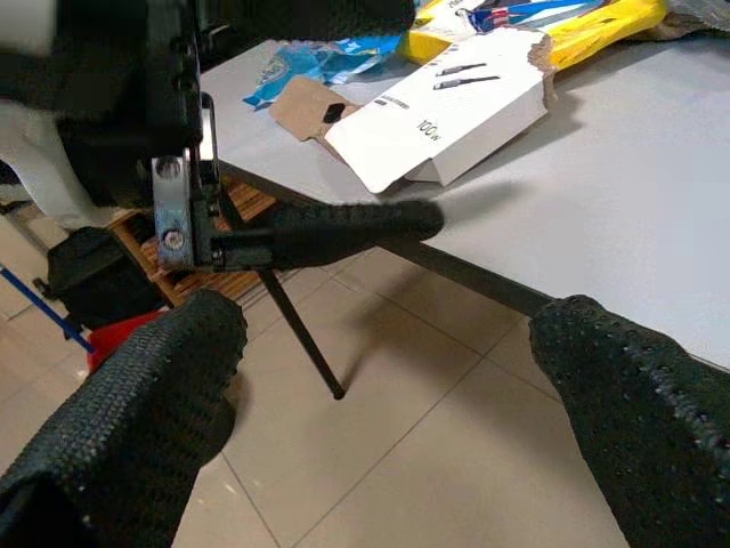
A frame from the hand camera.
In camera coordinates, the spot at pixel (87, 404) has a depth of 6.2 cm.
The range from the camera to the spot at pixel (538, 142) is 23.4 cm.
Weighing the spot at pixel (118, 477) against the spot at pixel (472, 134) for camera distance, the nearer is the spot at pixel (118, 477).
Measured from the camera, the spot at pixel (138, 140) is 12.9 cm away.
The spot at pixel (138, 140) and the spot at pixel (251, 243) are 4.4 cm apart.
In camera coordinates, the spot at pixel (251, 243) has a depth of 15.1 cm.
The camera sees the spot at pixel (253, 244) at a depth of 15.2 cm.
